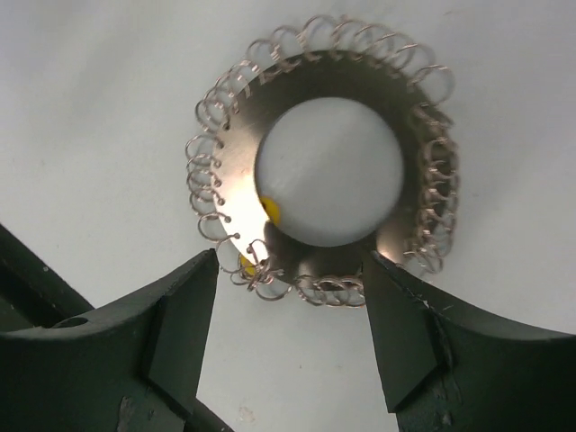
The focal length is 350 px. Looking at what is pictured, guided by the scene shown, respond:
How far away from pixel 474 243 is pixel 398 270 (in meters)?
0.110

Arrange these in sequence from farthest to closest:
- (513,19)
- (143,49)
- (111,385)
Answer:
(143,49), (513,19), (111,385)

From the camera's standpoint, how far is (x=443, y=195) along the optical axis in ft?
0.656

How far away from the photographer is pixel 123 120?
8.87 inches

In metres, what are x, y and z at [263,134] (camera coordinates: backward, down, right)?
(-0.211, -0.050, -0.017)

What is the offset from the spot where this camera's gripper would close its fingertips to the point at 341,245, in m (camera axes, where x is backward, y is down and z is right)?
(-0.063, 0.000, 0.031)

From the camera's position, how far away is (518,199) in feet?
0.644

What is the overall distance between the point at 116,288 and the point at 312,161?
158mm

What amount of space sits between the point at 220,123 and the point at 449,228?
14.9 centimetres

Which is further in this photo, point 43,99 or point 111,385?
point 43,99

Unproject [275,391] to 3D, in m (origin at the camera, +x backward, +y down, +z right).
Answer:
(-0.229, 0.114, -0.011)

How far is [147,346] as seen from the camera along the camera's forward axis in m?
0.079

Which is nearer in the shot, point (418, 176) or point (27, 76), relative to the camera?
point (418, 176)

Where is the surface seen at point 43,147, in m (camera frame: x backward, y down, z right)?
(-0.236, -0.048, -0.168)

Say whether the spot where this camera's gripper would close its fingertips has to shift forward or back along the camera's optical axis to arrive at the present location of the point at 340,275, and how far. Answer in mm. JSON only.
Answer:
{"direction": "forward", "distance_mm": 63}

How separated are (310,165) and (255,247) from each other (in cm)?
6.1

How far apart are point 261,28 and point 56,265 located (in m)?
0.210

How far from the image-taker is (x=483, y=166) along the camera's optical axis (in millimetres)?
197

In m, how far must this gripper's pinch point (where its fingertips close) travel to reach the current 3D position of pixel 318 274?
0.070

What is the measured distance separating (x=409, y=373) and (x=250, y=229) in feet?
0.466

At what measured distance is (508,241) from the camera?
19.9 centimetres

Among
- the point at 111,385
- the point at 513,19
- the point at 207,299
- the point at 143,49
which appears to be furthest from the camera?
the point at 143,49

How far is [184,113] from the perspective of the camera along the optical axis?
0.718 feet

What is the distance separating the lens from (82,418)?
0.197 ft

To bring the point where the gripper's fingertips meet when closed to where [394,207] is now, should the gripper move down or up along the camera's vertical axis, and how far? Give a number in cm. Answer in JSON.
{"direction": "up", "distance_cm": 2.3}

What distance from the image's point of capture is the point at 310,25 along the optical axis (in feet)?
0.665

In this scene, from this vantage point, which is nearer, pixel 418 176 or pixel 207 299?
pixel 207 299
